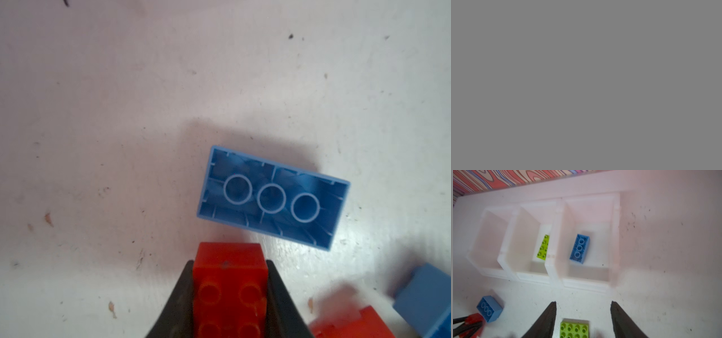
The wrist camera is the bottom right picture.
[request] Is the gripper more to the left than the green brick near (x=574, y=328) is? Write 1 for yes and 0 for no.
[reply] 0
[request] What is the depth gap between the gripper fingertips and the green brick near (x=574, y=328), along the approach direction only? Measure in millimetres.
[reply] Roughly 49 mm ahead of the tips.
